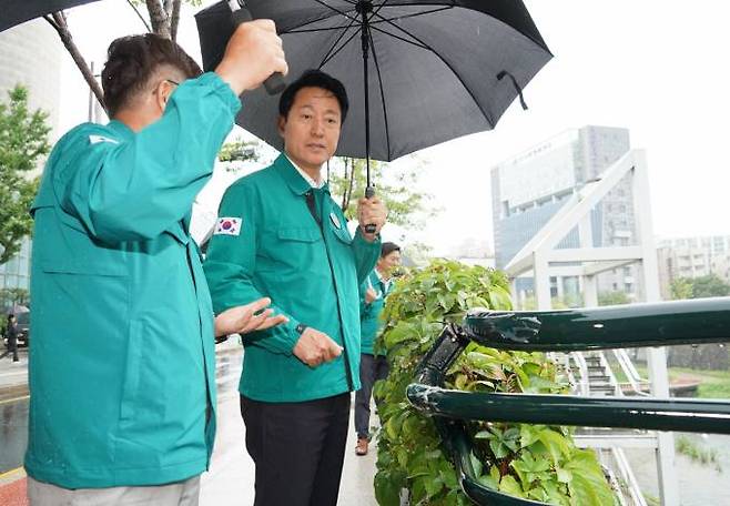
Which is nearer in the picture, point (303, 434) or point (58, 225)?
point (58, 225)

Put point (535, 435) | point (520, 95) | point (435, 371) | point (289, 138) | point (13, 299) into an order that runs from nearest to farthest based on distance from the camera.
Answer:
point (435, 371) → point (535, 435) → point (289, 138) → point (520, 95) → point (13, 299)

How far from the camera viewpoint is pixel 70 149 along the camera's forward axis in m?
1.23

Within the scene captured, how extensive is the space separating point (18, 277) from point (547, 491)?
3695 cm

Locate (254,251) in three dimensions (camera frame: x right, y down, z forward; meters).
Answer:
(-0.40, -0.01, 2.11)

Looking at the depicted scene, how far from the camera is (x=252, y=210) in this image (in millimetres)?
2141

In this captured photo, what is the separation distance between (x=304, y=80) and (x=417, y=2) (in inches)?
26.4

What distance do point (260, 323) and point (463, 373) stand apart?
0.62m

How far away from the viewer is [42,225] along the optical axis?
1290 mm

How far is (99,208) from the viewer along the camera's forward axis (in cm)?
108

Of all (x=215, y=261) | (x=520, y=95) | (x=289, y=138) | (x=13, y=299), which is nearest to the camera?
(x=215, y=261)

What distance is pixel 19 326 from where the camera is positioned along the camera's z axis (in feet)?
82.6

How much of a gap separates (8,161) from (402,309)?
22347 millimetres

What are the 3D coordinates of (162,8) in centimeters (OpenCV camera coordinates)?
(-154, -186, 447)

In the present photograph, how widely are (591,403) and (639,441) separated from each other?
4.10 metres

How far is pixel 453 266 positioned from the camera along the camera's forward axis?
8.46ft

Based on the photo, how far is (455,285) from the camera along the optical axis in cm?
241

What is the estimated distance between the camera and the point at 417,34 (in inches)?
119

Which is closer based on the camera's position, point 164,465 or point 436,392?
point 436,392

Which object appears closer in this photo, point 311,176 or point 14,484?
point 311,176

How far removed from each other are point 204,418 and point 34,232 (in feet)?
1.86

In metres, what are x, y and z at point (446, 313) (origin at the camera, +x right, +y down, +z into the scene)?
(0.33, 0.24, 2.37)

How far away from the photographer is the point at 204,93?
1158 millimetres
